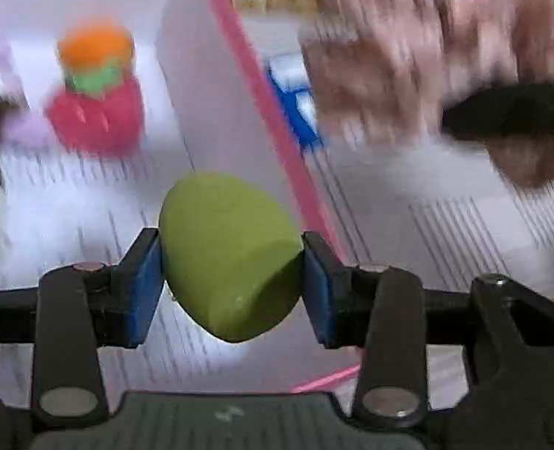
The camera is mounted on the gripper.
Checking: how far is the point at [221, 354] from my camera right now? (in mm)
Maybe 289 millimetres.
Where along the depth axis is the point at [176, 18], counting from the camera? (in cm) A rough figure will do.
About 35 centimetres.
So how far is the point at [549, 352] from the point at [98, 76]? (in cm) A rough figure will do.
I'd say 30 centimetres.
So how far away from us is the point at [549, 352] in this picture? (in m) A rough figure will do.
0.07 metres, roughly.
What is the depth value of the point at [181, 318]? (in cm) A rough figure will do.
I'd say 29 centimetres.
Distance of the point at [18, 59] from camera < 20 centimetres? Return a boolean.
false
